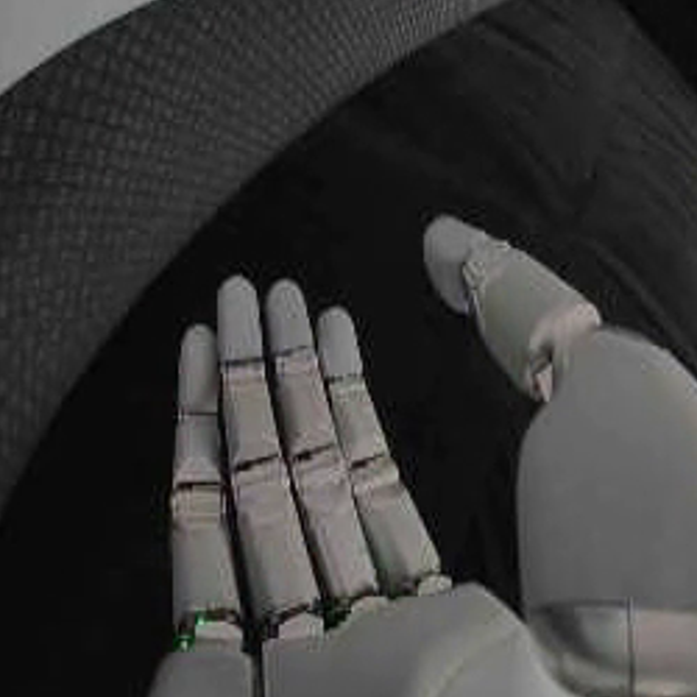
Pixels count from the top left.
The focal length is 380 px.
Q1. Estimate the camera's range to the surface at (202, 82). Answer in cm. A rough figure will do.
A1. around 19 cm

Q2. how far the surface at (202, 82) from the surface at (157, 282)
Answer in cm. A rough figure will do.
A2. around 12 cm

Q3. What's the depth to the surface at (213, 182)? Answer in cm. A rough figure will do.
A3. around 26 cm

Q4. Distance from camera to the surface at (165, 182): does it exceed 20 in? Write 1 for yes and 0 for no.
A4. 0

